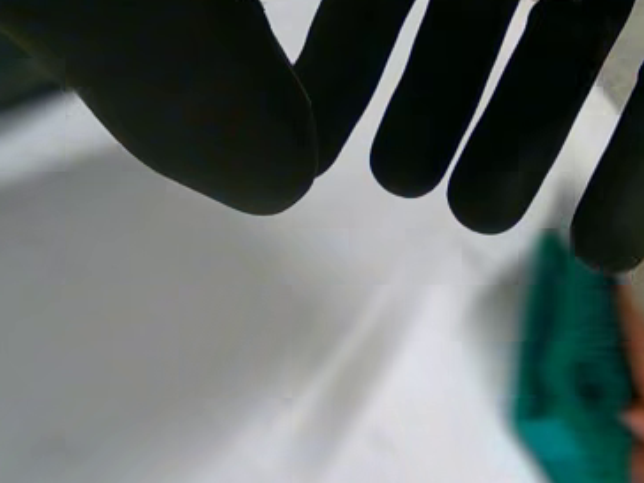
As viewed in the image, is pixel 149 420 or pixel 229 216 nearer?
pixel 149 420

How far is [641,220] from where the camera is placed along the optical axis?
11.5 cm

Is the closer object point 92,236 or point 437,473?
point 92,236

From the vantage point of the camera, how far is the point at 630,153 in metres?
0.115

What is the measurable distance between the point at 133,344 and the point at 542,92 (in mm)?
117

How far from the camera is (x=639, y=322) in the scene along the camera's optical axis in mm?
232

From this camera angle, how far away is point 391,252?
27.0 centimetres

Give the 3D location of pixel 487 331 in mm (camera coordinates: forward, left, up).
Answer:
(284, -69, -38)

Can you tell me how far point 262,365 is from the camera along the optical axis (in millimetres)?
204

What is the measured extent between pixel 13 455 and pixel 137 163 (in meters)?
0.091

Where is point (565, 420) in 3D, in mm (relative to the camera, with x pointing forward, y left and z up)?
(244, -88, -65)

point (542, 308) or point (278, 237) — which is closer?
point (278, 237)

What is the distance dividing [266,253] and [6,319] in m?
0.083

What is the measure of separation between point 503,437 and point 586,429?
0.102 feet

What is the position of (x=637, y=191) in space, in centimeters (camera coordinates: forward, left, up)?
(11.5, -5.4, 0.9)

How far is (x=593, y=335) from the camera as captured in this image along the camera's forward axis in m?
0.257

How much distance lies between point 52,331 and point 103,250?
1.10 inches

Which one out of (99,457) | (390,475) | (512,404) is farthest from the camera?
(512,404)

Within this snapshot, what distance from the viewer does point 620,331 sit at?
254 mm

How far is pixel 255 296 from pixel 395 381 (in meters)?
0.058

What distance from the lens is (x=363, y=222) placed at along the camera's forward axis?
0.267 m

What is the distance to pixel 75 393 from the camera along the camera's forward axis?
0.166 meters

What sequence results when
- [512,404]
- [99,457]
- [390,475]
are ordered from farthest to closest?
[512,404] > [390,475] > [99,457]
